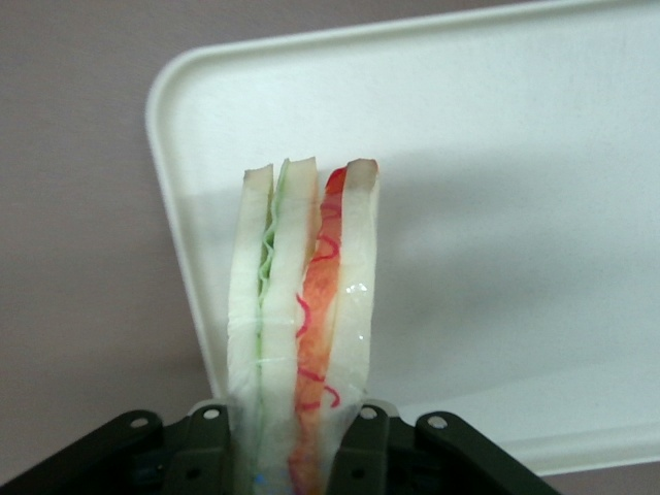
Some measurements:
Estimate the distance that separates the sandwich near (x=304, y=310) and the tray near (x=516, y=206). [cm]
14.7 cm

Give me the depth of the sandwich near (x=304, y=310). [cm]
12.4 cm

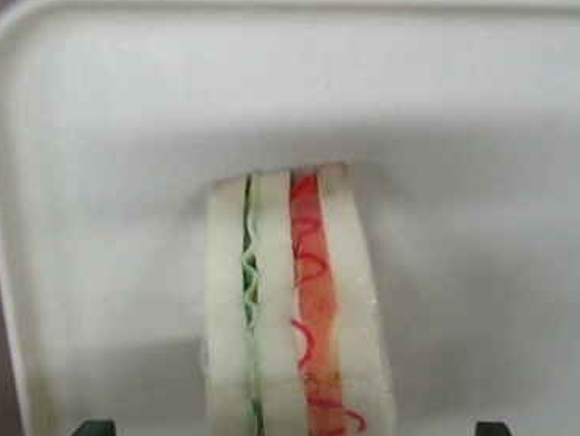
Estimate the distance that separates the sandwich near (x=298, y=385) and pixel (x=143, y=419). [cm]
9.0 cm

Give me the depth of pixel (x=176, y=248). [cm]
21.5 cm

